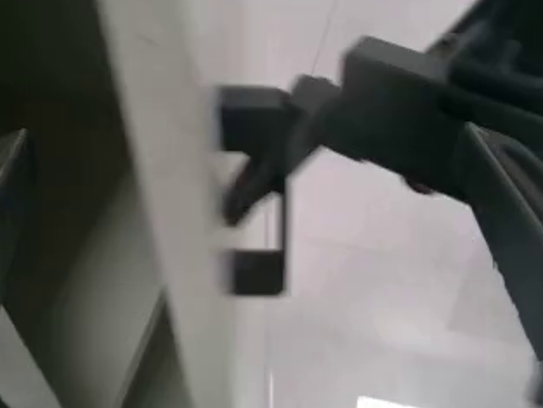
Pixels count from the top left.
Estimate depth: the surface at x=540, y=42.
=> 9 in.
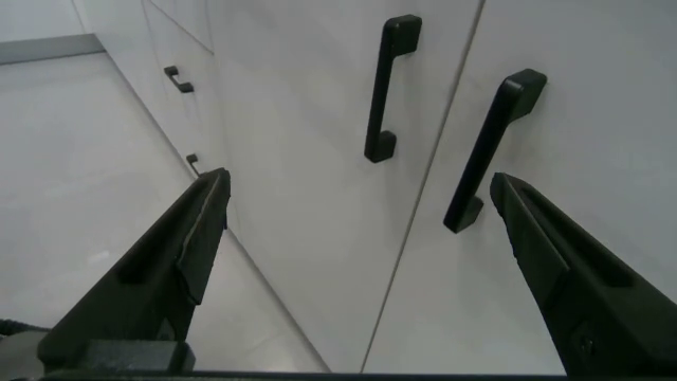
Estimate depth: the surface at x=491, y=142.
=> 7 in.
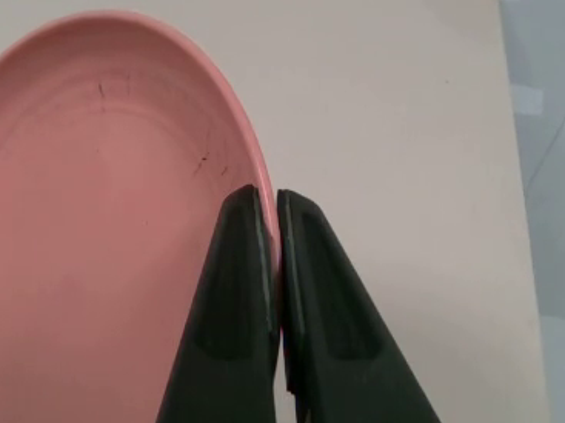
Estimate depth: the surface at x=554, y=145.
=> 33 in.
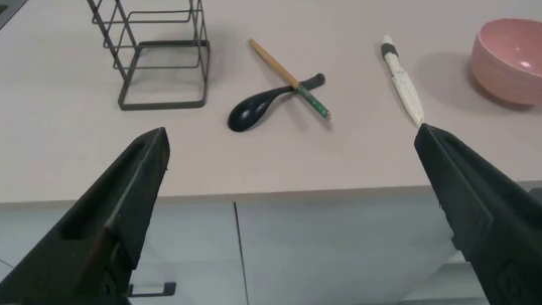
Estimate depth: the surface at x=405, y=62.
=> 21 in.
